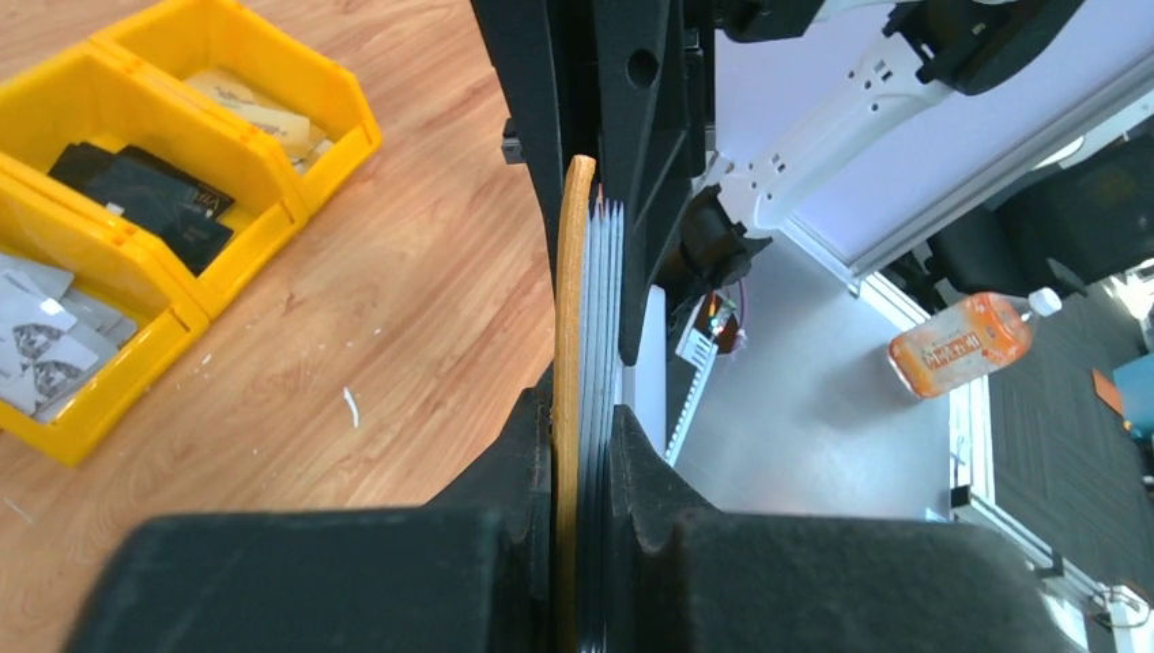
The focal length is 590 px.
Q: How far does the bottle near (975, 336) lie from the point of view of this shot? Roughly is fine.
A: Its depth is about 73 cm.
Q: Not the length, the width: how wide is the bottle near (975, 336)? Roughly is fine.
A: My estimate is 9 cm.
